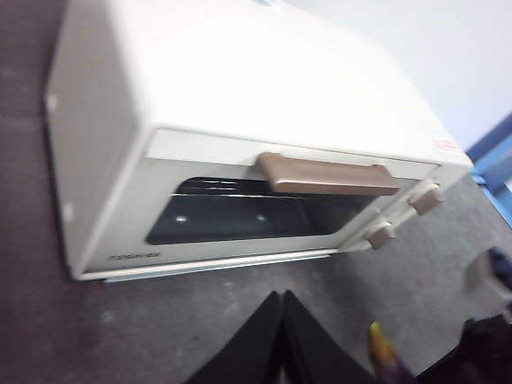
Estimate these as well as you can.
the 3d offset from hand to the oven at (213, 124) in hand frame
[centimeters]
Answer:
The oven at (213, 124) is 4.1 cm left, 3.3 cm up and 13.0 cm forward.
